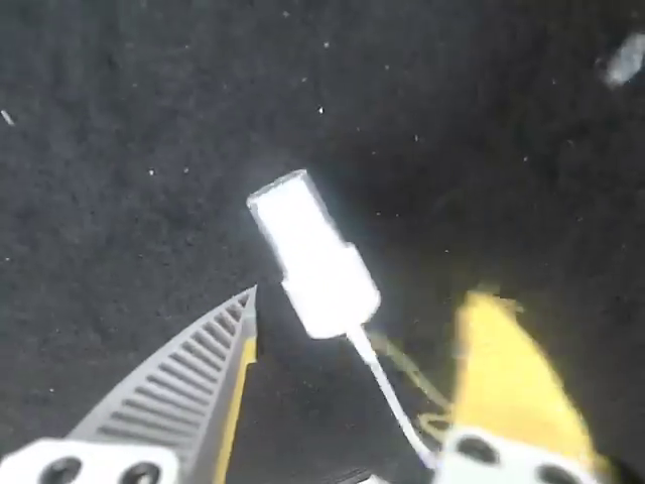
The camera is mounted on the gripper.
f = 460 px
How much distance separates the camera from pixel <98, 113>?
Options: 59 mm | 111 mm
111 mm
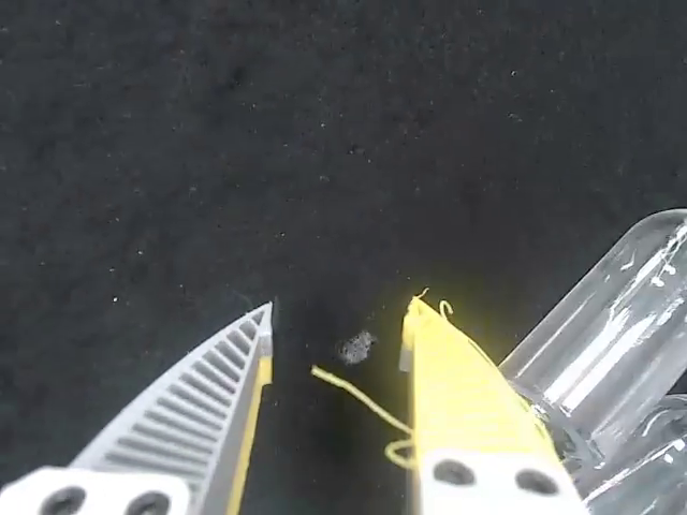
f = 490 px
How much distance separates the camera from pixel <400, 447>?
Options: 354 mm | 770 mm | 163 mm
163 mm
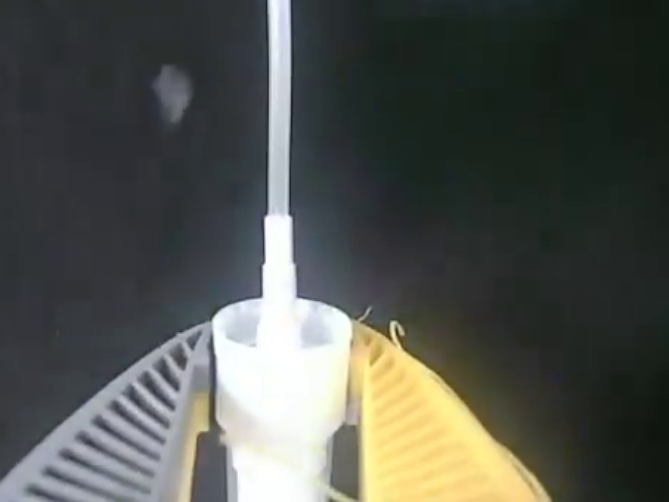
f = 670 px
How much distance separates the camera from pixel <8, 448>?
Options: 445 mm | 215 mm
215 mm
